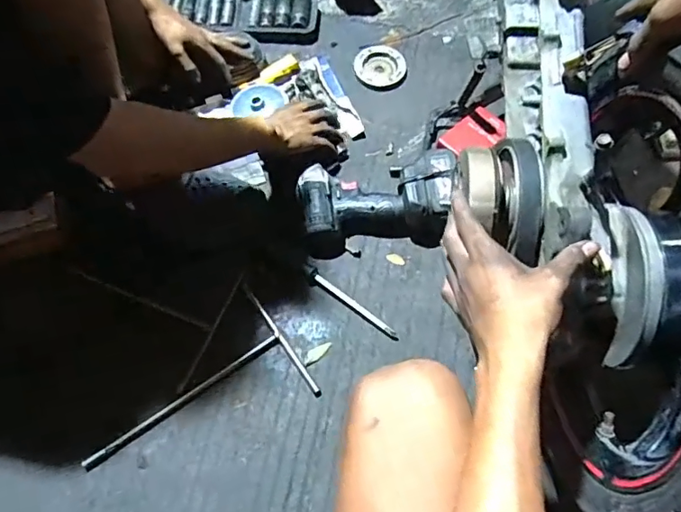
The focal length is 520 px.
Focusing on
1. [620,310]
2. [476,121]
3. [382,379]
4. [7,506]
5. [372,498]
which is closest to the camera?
[372,498]

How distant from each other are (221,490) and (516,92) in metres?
0.62

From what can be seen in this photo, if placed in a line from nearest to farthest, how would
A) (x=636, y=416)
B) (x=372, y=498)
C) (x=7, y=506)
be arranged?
(x=372, y=498) → (x=636, y=416) → (x=7, y=506)

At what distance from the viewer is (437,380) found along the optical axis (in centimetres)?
40.5

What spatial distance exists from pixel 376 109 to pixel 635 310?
571 mm

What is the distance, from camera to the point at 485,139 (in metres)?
0.80

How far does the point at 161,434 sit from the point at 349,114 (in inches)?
22.62

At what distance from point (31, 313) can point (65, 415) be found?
0.483ft

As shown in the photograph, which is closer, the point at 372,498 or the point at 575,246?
the point at 372,498

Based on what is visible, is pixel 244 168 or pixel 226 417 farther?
pixel 244 168

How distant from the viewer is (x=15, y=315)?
709 mm

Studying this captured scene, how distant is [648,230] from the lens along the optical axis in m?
0.46

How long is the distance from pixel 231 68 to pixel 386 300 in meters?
0.48

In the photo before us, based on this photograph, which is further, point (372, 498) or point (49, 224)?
point (49, 224)

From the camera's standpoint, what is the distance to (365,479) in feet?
1.24

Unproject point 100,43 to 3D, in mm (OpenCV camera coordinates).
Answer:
(-253, -223, 548)

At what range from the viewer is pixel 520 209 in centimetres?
49.0

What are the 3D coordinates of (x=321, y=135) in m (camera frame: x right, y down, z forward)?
(-0.030, -0.186, 0.806)

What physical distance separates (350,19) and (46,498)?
91.8 cm

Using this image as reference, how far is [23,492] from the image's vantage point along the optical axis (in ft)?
2.15

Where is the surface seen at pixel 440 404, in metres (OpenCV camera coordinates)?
(0.074, 0.110, 0.386)

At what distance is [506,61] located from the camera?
0.66 m

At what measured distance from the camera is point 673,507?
36.5cm
